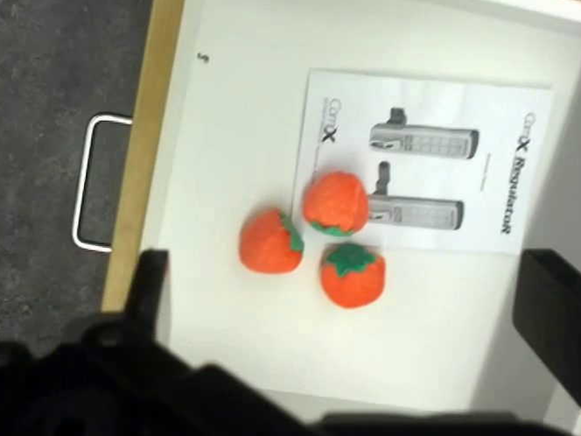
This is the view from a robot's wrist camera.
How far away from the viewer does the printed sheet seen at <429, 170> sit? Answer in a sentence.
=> As far as I can tell, the printed sheet seen at <429, 170> is 564 mm from the camera.
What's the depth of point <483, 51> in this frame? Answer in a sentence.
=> Point <483, 51> is at a depth of 539 mm.
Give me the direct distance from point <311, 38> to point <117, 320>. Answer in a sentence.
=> Point <311, 38> and point <117, 320> are 428 mm apart.
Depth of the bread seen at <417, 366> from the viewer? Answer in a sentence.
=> I can't find the bread in this picture.
